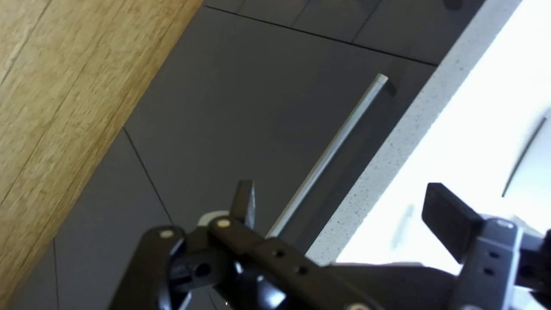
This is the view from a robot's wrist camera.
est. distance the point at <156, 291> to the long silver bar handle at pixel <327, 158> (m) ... 0.31
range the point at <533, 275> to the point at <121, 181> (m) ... 0.84
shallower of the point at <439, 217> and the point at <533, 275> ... point at <533, 275>
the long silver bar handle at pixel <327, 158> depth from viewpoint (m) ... 0.38
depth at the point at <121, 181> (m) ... 0.79
